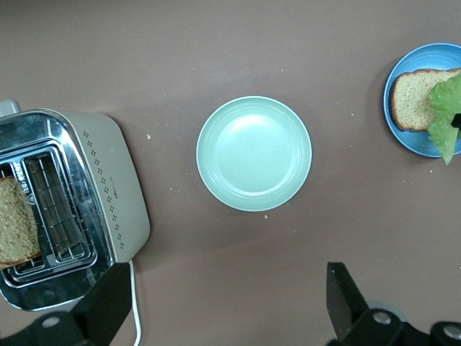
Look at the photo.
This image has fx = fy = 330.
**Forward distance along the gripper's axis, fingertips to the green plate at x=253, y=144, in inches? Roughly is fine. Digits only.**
17

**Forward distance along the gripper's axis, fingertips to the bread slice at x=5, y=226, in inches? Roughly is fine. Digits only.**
9

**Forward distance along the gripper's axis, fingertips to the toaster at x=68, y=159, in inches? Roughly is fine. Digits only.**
10

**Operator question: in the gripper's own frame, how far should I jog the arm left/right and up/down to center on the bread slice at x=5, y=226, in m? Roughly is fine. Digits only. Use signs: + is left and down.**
[0.29, 0.06]

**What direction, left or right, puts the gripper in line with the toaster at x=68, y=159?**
left

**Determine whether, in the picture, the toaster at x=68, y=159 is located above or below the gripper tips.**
above

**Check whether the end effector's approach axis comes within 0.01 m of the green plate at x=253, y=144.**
no

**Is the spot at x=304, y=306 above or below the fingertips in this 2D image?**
below

